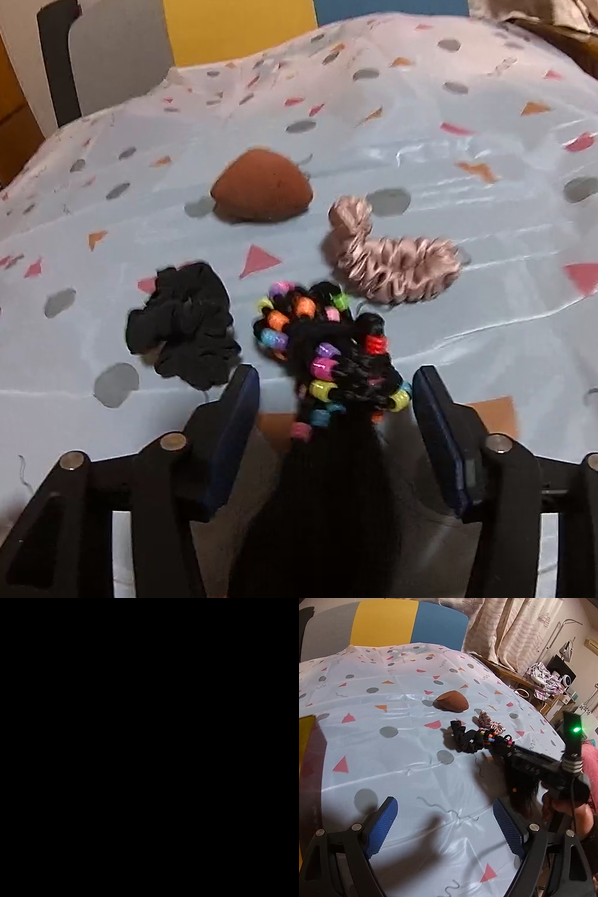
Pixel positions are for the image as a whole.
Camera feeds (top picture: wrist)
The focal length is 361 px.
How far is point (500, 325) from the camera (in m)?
0.15
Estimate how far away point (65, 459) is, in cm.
6.1
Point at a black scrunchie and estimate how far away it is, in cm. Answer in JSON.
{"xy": [185, 322], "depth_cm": 14.0}
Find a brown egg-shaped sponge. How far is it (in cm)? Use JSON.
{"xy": [261, 195], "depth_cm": 21.1}
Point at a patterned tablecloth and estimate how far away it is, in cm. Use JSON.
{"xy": [541, 233], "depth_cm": 18.4}
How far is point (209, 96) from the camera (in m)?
0.62
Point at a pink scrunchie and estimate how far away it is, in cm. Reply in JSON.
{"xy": [389, 261], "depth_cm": 17.0}
